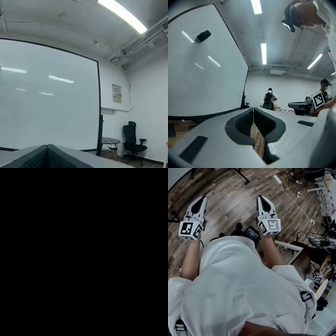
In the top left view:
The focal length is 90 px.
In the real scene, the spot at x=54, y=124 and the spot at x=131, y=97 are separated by 358 centimetres, point to point.
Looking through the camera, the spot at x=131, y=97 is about 358 centimetres away.
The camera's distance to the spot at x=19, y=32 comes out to 200 centimetres.
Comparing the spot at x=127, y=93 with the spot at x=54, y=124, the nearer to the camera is the spot at x=54, y=124.
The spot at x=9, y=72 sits 56 centimetres from the camera.
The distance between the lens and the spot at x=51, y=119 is 63 centimetres.
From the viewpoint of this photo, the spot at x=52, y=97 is 69 centimetres away.
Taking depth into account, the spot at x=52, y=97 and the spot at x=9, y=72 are 40 centimetres apart.
